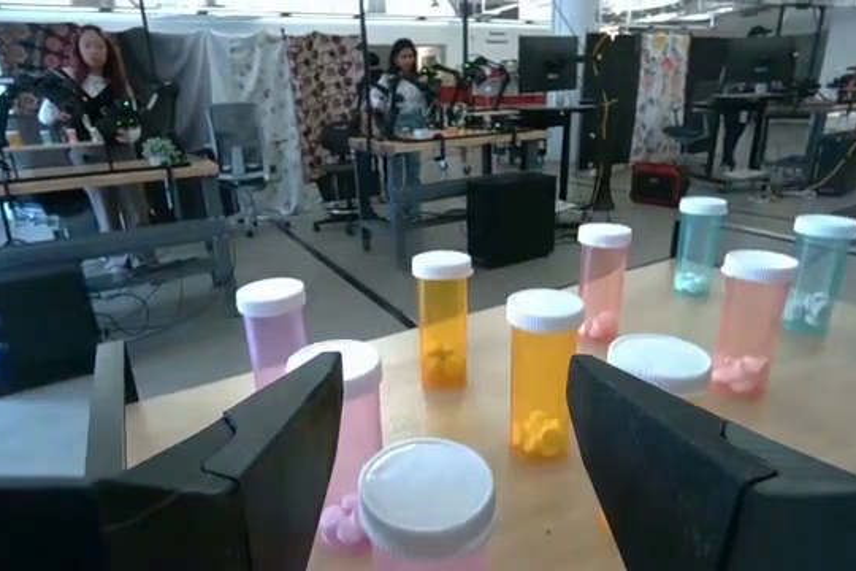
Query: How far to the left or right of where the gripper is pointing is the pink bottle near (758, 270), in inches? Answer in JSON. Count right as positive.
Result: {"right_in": 5.0}
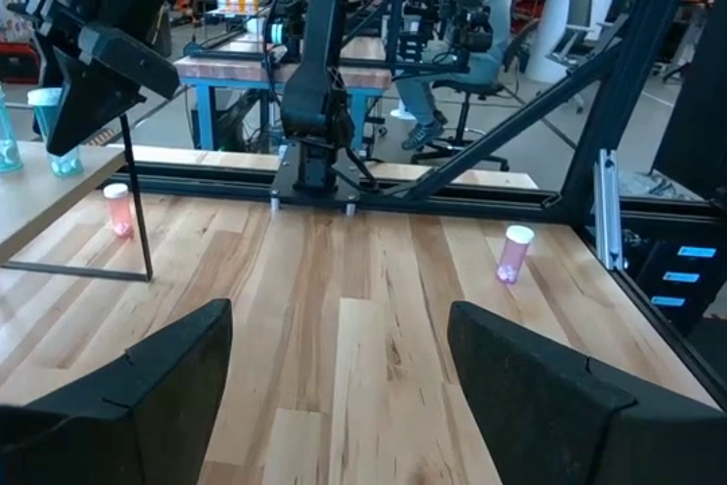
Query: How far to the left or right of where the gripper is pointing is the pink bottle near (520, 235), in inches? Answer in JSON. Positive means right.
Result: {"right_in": 8.4}
